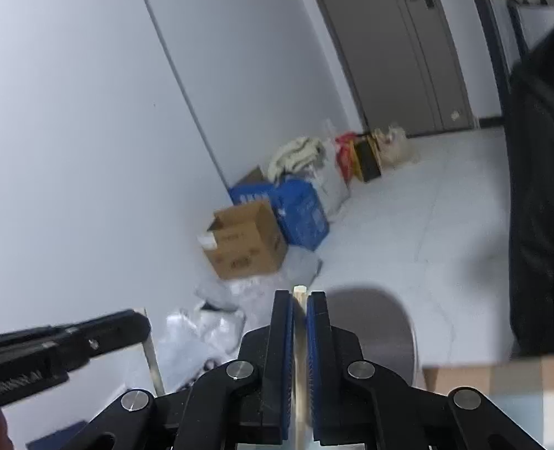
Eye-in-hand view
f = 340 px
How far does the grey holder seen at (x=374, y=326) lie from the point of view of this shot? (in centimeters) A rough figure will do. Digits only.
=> 28
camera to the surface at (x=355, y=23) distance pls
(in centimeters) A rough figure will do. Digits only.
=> 210
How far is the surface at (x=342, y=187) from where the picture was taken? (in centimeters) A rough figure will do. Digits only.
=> 174
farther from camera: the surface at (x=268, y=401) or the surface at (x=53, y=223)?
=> surface at (x=53, y=223)
